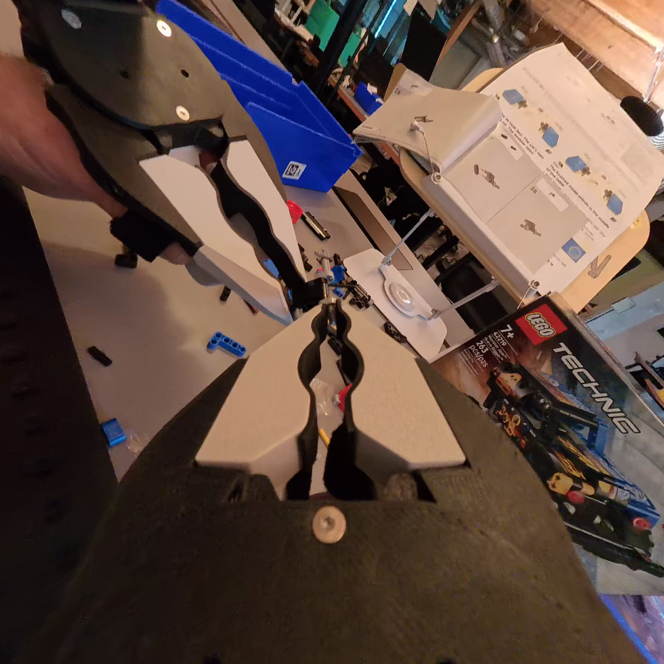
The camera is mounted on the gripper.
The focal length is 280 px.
From where the picture was taken, the black block at (311,289) is about 15.9 centimetres away.
The point at (635,587) has a depth from the camera of 24.6 centimetres.
Relative to the point at (33,202), the point at (416,266) is further back by 45.9 centimetres.
Relative to the camera, the open instruction booklet at (521,162) sits at a depth of 38.8 centimetres.
The point at (71,146) has a depth from the camera of 12.8 centimetres.
The z-distance from the camera to the point at (456,192) is 36.8 centimetres.
